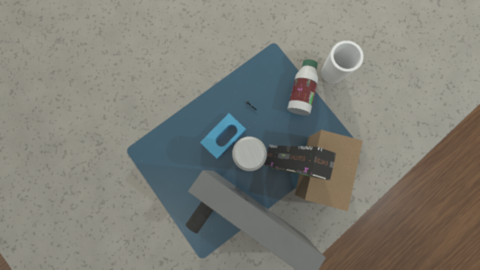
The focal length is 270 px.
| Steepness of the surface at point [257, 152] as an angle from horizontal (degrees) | 0 |
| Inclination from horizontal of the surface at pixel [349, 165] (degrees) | 0 |
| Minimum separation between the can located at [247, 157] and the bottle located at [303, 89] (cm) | 10 |
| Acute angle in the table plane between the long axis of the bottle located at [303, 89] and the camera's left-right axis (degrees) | 75 |
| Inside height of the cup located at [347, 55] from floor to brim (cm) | 8 |
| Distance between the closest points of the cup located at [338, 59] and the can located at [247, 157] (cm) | 20 |
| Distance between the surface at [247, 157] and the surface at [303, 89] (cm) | 19 |
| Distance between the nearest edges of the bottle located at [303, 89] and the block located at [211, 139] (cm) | 9 |
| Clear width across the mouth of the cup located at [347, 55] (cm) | 5 |
